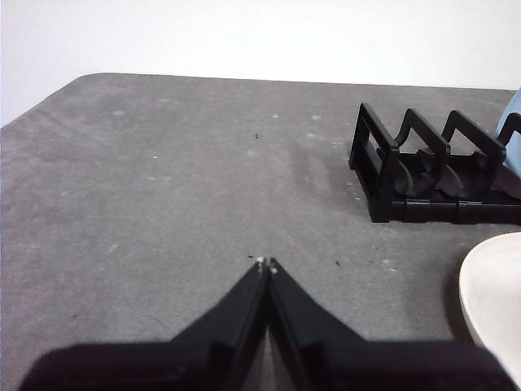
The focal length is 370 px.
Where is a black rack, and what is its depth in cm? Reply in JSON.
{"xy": [427, 185], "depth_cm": 35.3}
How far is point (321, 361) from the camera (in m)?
0.054
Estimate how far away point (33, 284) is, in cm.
27.0
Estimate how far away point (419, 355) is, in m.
0.054
